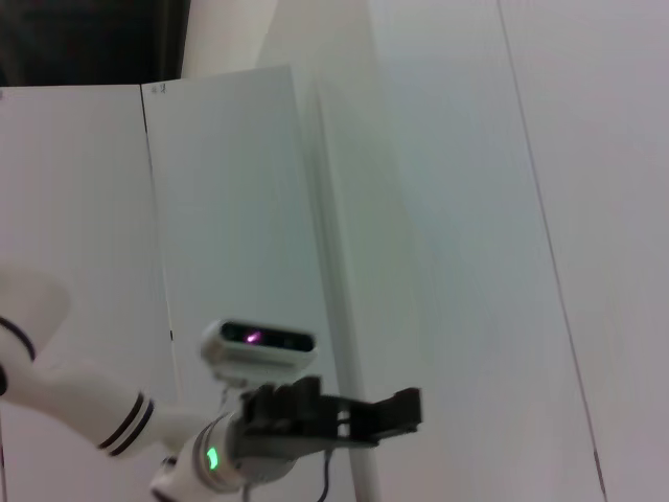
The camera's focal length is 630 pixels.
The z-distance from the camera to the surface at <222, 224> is four feet.
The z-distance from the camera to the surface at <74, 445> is four feet.
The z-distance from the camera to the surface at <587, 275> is two feet.
